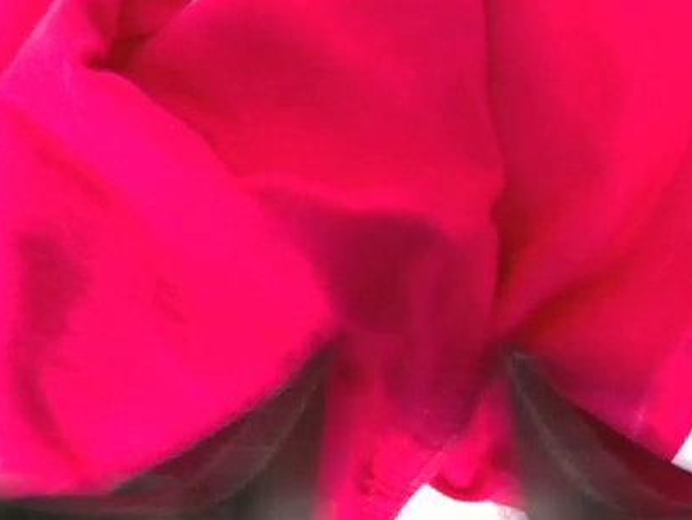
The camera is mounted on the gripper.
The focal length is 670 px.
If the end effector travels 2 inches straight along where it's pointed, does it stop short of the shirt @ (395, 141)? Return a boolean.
false

